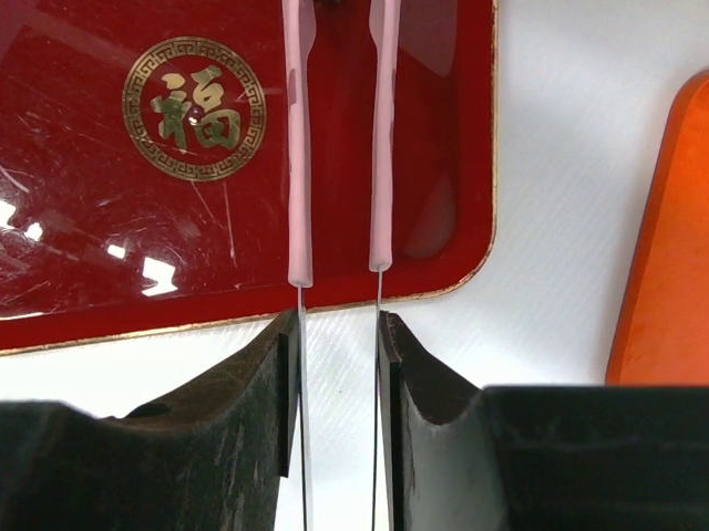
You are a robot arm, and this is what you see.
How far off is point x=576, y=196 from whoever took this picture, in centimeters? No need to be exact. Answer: 23
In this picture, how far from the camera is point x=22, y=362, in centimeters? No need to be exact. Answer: 21
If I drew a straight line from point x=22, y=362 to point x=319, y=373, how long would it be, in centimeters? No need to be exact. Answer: 13
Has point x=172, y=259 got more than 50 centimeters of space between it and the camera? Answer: nope
